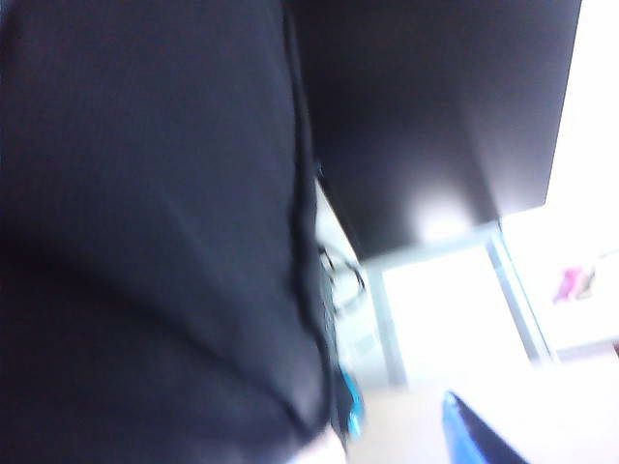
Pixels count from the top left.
The distance from the camera to the spot at pixel <570, 37> is 0.450m.
The distance from the camera to the spot at pixel <486, 445> is 0.077m.
The distance from the camera to the spot at pixel <364, 54> is 0.444m.
The distance from the camera to the spot at pixel <542, 194> is 0.669m.
The distance from the camera to the spot at pixel <363, 193> is 0.622m.
The distance from the camera to the spot at pixel <324, 59> is 0.445m.
